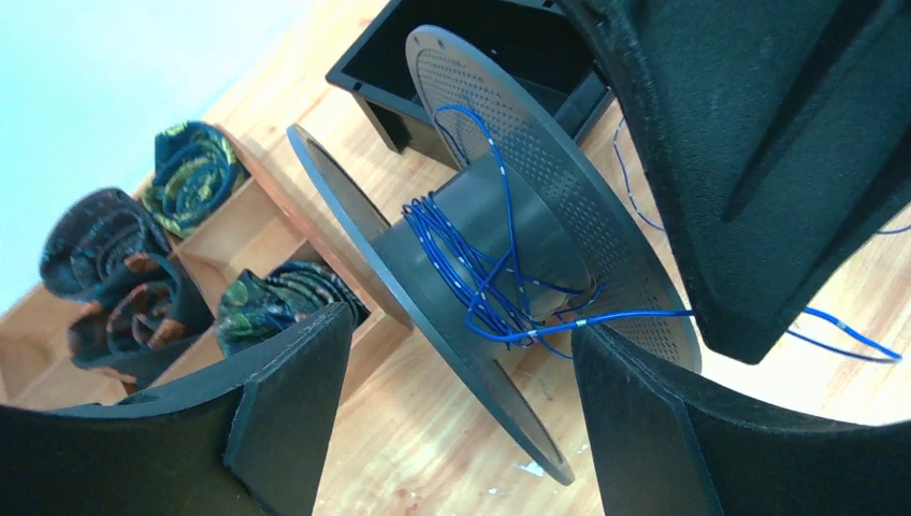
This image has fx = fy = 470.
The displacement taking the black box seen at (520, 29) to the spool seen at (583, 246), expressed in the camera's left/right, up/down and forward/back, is 0.0 inches right, 7.1 inches down and 7.6 inches back.
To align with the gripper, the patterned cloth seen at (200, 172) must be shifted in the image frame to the right.
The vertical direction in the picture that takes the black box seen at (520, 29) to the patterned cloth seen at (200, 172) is down.
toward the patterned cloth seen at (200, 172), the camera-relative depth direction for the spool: farther
